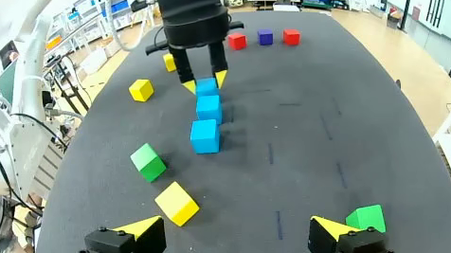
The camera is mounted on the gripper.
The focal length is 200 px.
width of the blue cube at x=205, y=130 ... 3.4 cm
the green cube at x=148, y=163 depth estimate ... 21.4 cm
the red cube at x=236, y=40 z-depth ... 39.5 cm
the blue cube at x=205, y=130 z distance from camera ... 23.5 cm
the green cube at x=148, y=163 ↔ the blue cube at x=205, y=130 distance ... 7.8 cm
